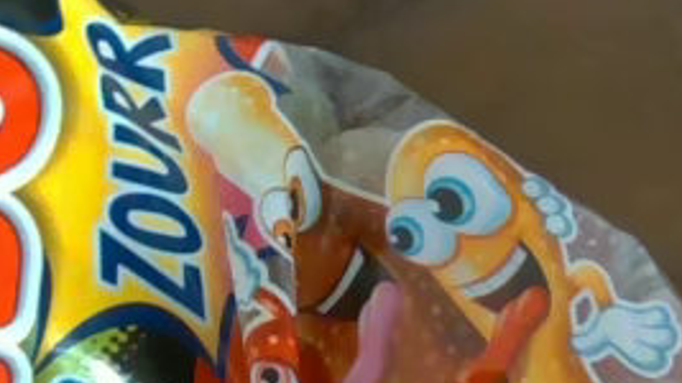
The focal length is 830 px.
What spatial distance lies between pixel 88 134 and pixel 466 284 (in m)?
0.046

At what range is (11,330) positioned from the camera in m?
0.090

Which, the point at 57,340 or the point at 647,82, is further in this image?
the point at 647,82

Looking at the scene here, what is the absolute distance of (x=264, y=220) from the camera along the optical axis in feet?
0.299

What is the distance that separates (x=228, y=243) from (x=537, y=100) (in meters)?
0.052

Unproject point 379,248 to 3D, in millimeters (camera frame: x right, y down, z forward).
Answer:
(4, 6, 91)

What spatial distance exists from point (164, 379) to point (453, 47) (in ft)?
0.202

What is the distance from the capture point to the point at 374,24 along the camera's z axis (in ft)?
0.392

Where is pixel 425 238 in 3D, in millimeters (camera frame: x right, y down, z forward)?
(9, 5, 91)

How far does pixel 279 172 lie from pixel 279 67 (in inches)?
0.53

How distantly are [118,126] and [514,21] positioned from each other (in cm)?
5.8

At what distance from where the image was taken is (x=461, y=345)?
0.284 ft

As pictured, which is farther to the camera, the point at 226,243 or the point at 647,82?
the point at 647,82

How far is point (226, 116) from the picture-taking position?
0.314 feet

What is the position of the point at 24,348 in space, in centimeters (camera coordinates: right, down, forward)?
(-3.5, 1.7, 8.9)

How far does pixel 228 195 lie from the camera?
9.3 cm

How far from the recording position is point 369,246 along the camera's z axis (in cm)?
9.1

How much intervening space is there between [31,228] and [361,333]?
0.039m

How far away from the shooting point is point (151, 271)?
0.299 ft

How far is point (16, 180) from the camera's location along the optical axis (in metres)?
0.093
